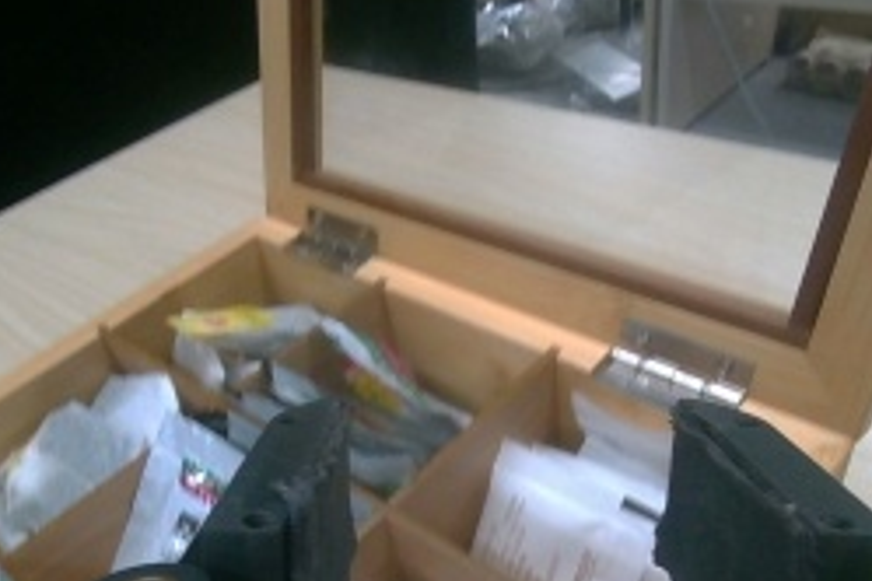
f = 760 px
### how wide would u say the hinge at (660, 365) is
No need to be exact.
18 mm.

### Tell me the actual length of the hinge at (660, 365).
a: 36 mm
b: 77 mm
a

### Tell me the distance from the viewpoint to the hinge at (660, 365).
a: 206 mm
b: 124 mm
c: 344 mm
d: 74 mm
a

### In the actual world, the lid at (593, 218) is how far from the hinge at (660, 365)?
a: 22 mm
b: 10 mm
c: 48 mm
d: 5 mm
c

